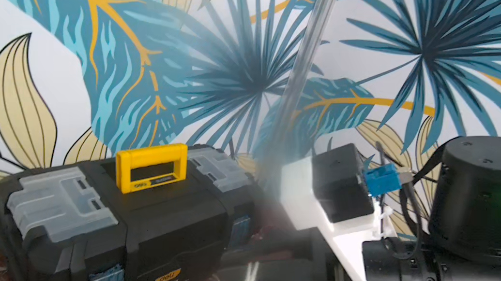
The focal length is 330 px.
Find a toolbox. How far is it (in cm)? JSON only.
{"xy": [113, 231], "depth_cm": 41.9}
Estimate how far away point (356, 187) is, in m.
0.18
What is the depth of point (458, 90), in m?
0.63
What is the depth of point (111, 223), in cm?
42.7
